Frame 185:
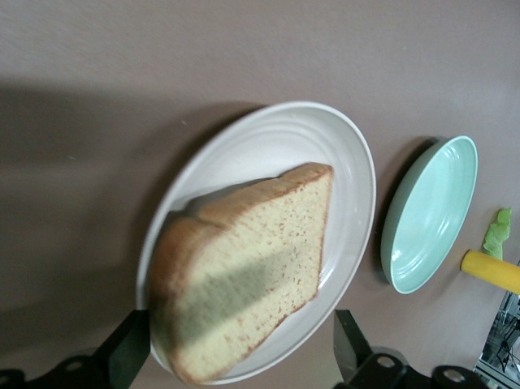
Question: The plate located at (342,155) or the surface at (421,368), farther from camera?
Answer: I think the surface at (421,368).

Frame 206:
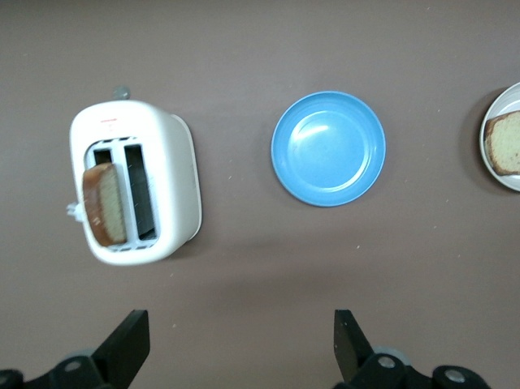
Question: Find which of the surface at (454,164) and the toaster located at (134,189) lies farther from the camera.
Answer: The surface at (454,164) is more distant.

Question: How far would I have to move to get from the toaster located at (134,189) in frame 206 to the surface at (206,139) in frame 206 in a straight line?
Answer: About 7.1 inches, straight-line.

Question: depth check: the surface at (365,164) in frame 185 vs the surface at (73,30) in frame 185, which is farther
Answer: The surface at (365,164) in frame 185 is the more distant one.

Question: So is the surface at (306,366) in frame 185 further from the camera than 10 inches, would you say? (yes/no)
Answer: yes

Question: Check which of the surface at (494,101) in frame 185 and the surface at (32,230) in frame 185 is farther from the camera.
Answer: The surface at (494,101) in frame 185.

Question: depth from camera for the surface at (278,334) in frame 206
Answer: Estimated at 23.7 inches.

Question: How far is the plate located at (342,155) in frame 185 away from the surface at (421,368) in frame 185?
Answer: The distance is about 26.6 inches.

